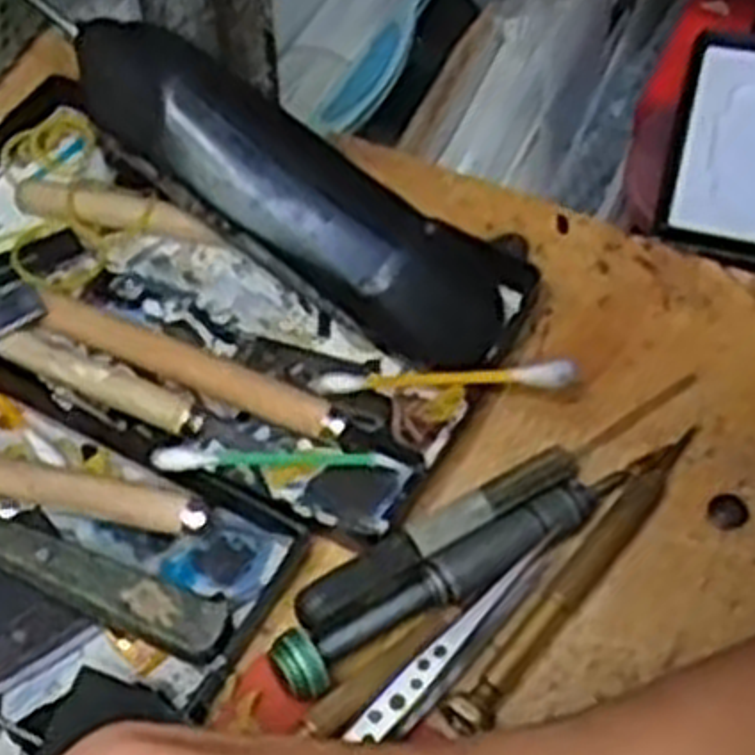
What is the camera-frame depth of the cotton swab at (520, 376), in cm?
39.2
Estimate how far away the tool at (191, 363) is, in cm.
40.6
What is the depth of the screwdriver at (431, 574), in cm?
36.0
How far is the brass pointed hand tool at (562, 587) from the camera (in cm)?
36.8
